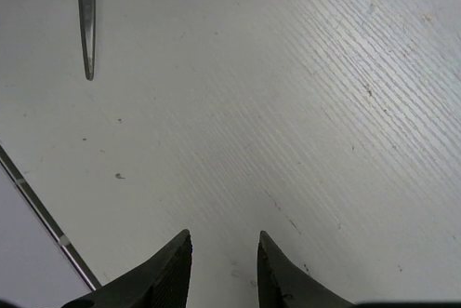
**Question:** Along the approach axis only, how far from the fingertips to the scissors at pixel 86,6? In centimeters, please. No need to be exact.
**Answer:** 20 cm from the fingertips.

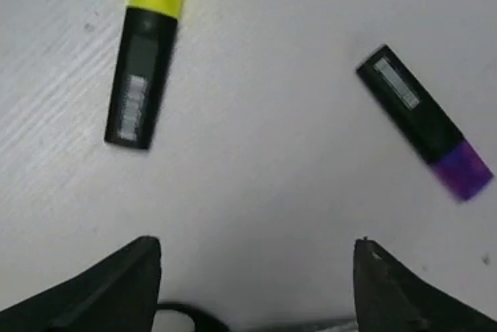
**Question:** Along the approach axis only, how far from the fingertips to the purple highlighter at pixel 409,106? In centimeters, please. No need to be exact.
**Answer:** 15 cm from the fingertips.

